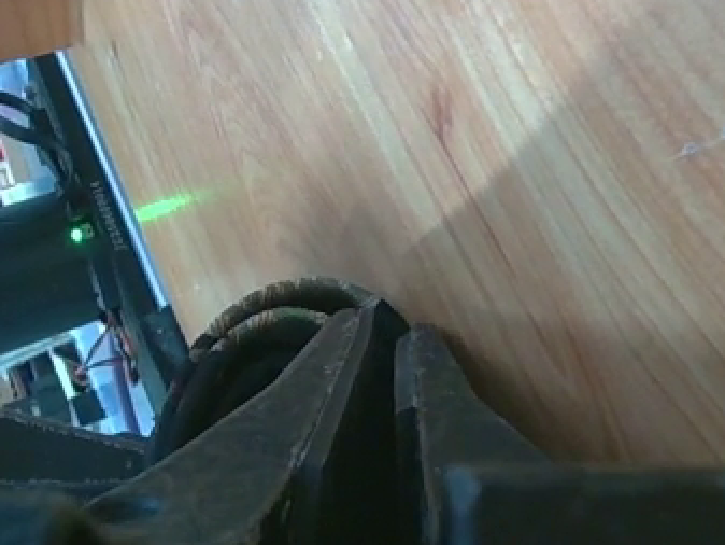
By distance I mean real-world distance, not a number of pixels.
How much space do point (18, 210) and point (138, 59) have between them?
16.3 cm

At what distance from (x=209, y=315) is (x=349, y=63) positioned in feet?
0.592

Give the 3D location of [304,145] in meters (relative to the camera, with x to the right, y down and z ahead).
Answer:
(-0.011, -0.024, 0.174)

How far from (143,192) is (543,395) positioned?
0.248 metres

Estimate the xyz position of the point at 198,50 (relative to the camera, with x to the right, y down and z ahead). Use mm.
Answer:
(-38, -52, 216)

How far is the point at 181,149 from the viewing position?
0.870ft

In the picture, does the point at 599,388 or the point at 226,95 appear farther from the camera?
the point at 226,95

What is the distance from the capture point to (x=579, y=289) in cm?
10.7

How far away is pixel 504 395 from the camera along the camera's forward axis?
13.5 cm

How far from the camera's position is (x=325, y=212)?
0.579 ft

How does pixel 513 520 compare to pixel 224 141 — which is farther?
pixel 224 141

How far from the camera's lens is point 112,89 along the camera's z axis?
1.078ft

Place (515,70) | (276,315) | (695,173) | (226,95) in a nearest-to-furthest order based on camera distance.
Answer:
(695,173), (515,70), (276,315), (226,95)

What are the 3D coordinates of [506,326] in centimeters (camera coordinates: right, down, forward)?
(2.0, 0.7, 12.7)

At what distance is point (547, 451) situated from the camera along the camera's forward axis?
0.423 ft

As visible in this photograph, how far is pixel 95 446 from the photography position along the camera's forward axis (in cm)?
18.7

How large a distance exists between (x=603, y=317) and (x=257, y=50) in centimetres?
10.2

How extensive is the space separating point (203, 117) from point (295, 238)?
0.053 m

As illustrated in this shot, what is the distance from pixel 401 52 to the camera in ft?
0.414

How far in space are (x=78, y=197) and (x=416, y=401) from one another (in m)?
0.344

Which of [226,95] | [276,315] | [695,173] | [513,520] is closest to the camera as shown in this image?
[513,520]

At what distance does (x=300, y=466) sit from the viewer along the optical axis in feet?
0.290

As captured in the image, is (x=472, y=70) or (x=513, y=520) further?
(x=472, y=70)
